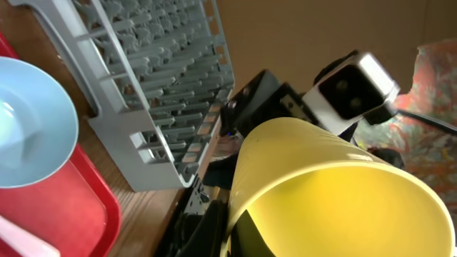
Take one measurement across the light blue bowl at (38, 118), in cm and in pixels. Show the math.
Physical size ≈ 11.2 cm
Edge pixels: (39, 69), (39, 180)
Apparent size = 180 − 69 = 111 px
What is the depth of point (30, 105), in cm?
25.5
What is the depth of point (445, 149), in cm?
259.1
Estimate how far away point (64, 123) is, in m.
0.260
